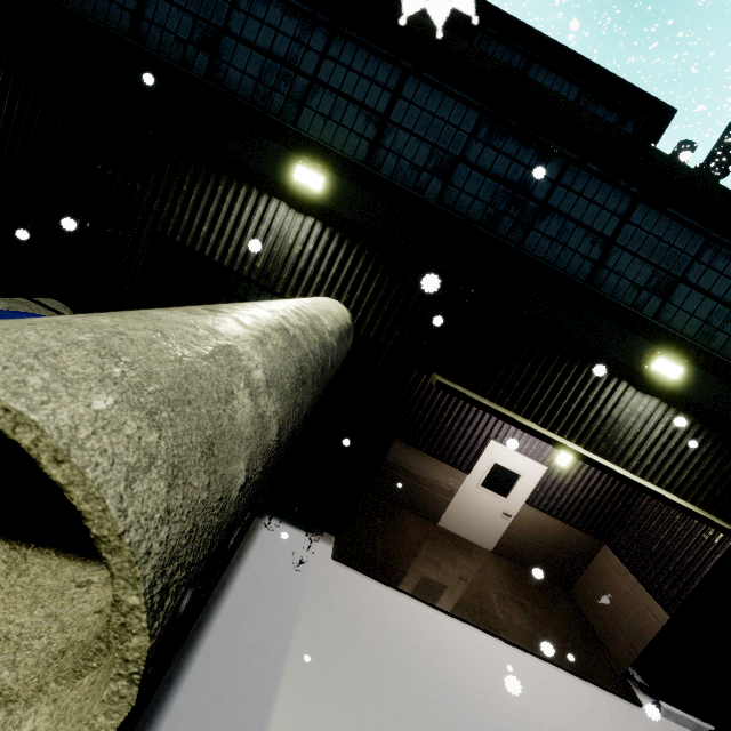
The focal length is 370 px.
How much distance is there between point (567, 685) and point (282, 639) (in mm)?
5058

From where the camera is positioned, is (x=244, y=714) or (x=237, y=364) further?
(x=244, y=714)

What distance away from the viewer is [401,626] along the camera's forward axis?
5605mm

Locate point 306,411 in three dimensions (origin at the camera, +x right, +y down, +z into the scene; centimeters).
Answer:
(-37, 29, 229)

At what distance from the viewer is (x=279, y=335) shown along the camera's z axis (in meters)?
2.11

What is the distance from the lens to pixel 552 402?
5984 millimetres

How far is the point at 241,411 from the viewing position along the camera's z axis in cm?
129

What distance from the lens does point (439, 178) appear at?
5543 millimetres

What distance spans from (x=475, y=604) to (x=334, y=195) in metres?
7.55

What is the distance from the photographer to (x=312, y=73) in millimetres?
5352

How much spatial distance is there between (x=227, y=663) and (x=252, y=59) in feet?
25.8

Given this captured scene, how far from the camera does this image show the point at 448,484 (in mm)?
8516

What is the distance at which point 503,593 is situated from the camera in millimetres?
7516

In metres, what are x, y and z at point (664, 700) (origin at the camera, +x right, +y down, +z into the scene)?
(5.68, 6.38, 6.95)

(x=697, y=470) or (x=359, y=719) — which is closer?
(x=359, y=719)

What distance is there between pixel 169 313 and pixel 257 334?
44 cm

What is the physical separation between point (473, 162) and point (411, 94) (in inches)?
52.3

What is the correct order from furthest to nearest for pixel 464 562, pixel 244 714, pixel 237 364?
pixel 464 562
pixel 244 714
pixel 237 364

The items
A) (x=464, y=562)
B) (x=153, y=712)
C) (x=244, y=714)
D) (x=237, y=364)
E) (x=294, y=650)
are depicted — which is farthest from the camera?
(x=464, y=562)

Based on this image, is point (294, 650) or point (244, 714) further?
point (294, 650)

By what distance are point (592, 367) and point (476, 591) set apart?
15.8 feet

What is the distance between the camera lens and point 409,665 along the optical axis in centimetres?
507

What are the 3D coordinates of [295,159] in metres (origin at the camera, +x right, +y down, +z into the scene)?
(-1.05, -3.08, 5.46)
